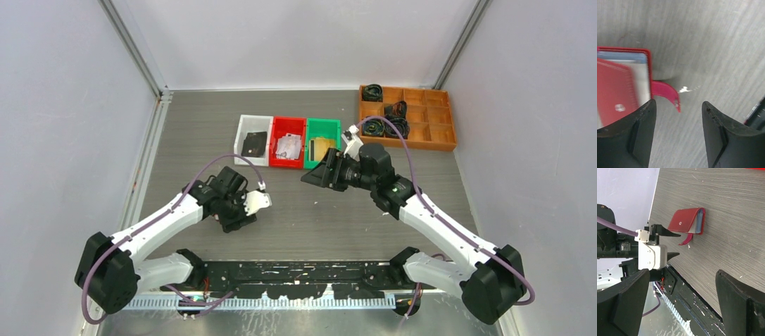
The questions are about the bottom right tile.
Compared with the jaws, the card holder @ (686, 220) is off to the right.
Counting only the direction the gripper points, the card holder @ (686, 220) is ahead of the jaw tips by 24.0 centimeters.
